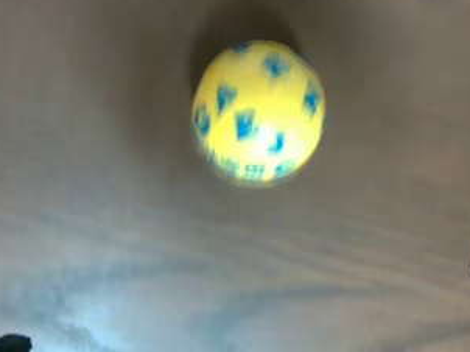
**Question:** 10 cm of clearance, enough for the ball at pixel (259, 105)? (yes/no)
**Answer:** Yes

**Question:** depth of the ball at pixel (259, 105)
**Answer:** About 22.2 cm

